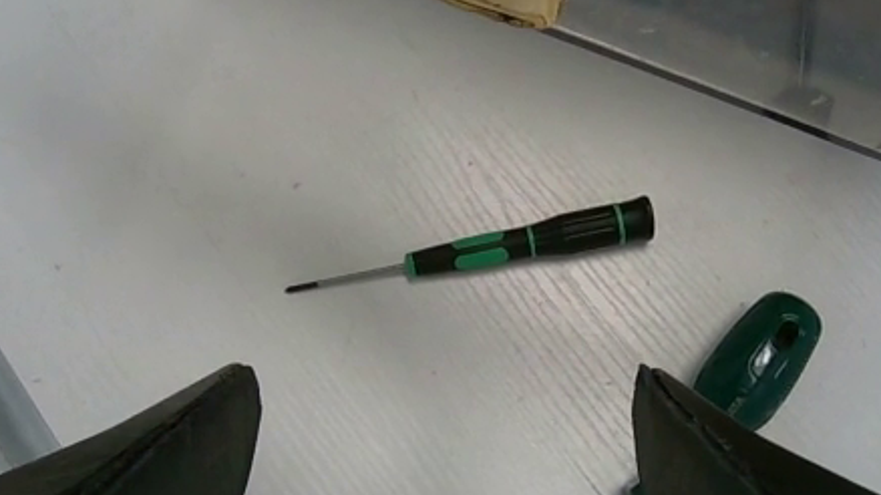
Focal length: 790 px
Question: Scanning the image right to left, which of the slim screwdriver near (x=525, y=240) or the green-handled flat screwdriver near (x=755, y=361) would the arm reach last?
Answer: the slim screwdriver

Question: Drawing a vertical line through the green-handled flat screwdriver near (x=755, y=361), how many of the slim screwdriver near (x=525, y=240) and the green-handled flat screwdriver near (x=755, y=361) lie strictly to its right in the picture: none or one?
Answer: none

